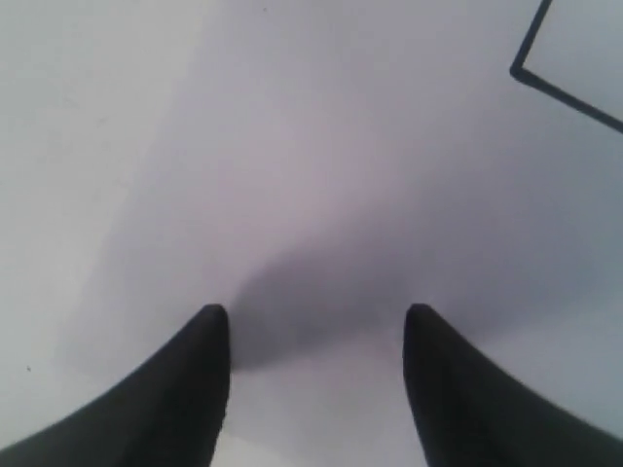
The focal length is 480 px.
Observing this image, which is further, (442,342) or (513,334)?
(513,334)

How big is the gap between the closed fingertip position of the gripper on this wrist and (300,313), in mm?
10

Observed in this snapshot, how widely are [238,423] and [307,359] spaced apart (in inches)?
0.98

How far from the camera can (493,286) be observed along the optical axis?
13.1 centimetres

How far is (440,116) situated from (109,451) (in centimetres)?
10.7

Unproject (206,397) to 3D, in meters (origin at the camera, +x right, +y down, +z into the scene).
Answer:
(-0.021, 0.038, 0.098)

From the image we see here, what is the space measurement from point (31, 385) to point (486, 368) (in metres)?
0.110

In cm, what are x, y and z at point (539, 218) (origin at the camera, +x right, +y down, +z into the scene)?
(6.3, 0.2, 13.2)

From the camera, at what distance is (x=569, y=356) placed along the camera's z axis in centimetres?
13.5

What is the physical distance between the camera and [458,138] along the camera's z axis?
0.426 ft

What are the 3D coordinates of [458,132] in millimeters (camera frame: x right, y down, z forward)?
(40, -21, 130)

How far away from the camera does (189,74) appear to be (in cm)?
12.5

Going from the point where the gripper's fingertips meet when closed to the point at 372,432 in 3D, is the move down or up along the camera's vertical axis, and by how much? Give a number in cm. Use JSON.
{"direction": "down", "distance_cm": 2.7}

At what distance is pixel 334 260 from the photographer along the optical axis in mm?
127

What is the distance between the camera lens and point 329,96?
128 mm

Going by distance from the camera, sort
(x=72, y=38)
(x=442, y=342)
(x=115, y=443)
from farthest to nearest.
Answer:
(x=72, y=38)
(x=442, y=342)
(x=115, y=443)

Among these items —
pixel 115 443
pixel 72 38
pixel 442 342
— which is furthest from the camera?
pixel 72 38

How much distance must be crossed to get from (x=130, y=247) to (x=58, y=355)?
0.033 m

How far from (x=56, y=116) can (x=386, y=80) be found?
86 millimetres

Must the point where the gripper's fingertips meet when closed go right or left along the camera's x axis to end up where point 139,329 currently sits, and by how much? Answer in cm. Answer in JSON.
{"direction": "left", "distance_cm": 4.6}

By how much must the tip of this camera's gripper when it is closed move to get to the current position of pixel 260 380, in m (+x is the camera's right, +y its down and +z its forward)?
(-0.015, 0.013, 0.007)

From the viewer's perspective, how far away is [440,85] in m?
0.130

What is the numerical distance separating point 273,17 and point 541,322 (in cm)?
11.0

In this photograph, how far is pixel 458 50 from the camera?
0.131 metres

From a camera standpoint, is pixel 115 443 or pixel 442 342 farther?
pixel 442 342

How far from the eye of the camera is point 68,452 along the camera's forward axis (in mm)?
61

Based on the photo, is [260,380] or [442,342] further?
[260,380]
